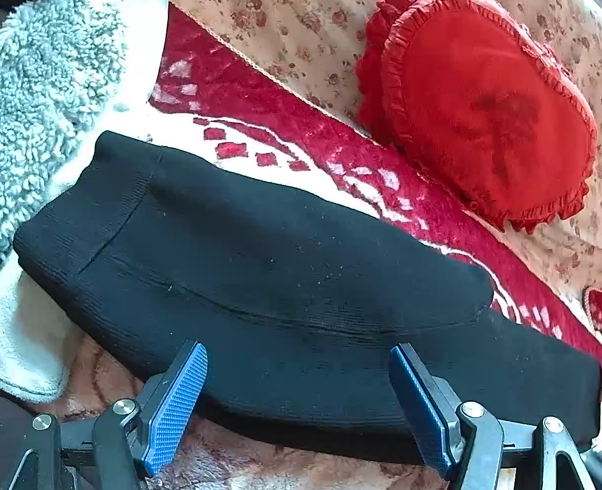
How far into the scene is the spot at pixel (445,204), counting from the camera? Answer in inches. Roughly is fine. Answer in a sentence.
From the viewpoint of this photo, the spot at pixel (445,204) is 13 in away.

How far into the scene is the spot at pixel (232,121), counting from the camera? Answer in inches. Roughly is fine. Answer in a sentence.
From the viewpoint of this photo, the spot at pixel (232,121) is 11 in away.

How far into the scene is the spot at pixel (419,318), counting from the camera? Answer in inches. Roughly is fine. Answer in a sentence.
From the viewpoint of this photo, the spot at pixel (419,318) is 7 in away.

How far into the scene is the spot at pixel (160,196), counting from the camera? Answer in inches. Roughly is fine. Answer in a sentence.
From the viewpoint of this photo, the spot at pixel (160,196) is 7 in away.

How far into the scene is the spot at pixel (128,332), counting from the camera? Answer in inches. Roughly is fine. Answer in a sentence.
From the viewpoint of this photo, the spot at pixel (128,332) is 5 in away.

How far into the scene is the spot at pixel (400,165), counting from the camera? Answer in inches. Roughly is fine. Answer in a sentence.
From the viewpoint of this photo, the spot at pixel (400,165) is 13 in away.

